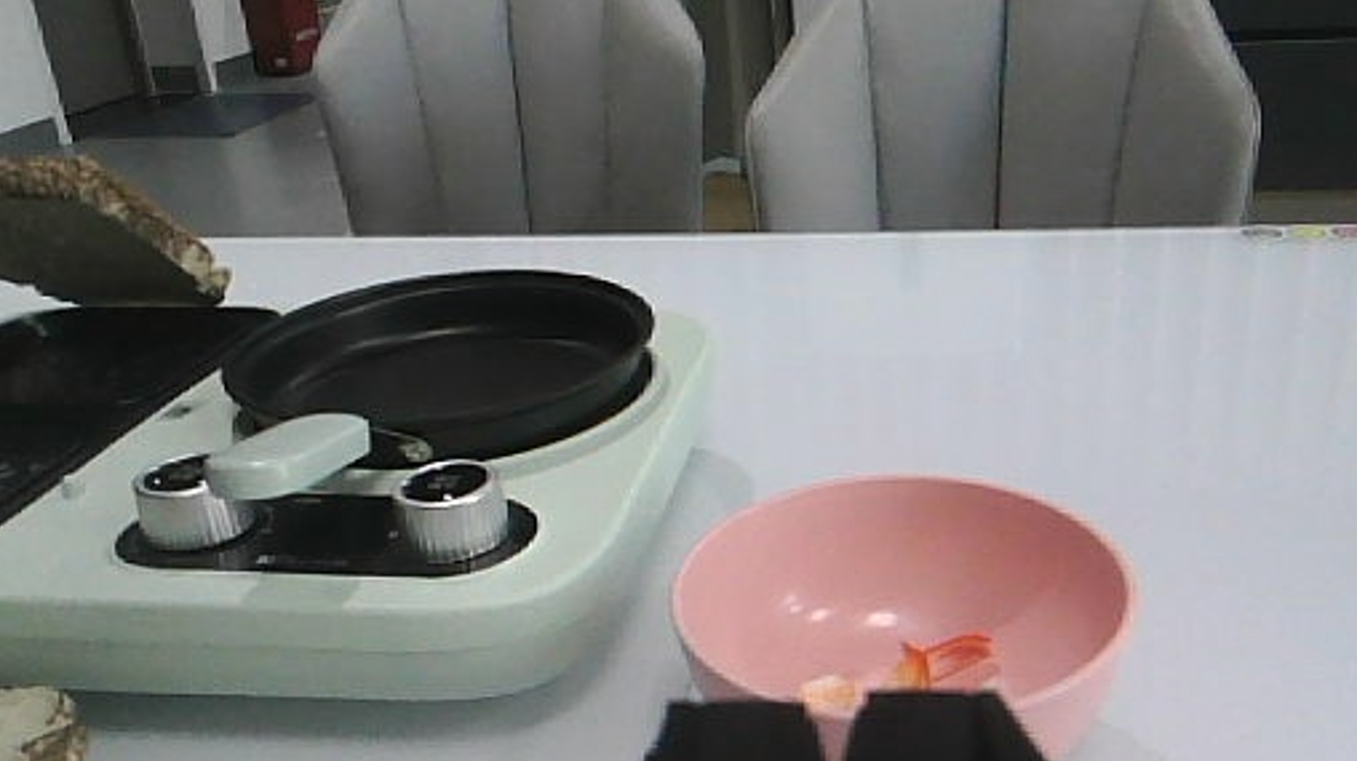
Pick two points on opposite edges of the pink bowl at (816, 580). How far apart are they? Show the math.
Physical span ~ 12.8 cm
Edges: (686, 562), (1123, 638)
Apparent span = sqrt((1123 - 686)**2 + (638 - 562)**2) = 444 px
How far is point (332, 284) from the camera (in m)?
0.84
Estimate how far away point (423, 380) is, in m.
0.54
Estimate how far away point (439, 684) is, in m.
0.39
